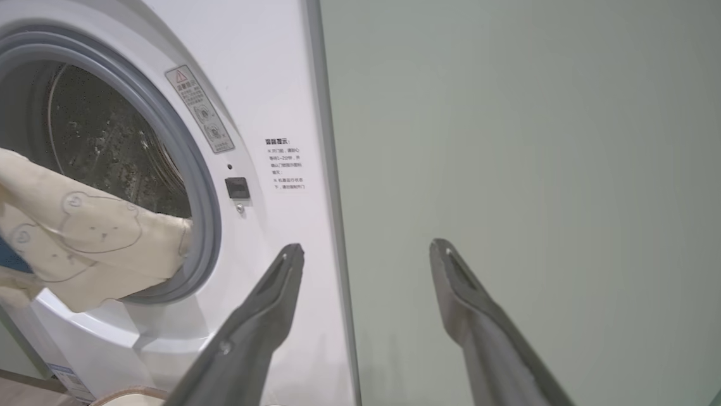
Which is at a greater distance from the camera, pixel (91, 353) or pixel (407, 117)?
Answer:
pixel (91, 353)
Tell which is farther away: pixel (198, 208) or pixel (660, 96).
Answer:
pixel (198, 208)
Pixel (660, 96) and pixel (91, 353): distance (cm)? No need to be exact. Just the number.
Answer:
76
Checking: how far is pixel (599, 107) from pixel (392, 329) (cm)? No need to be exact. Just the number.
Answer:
27
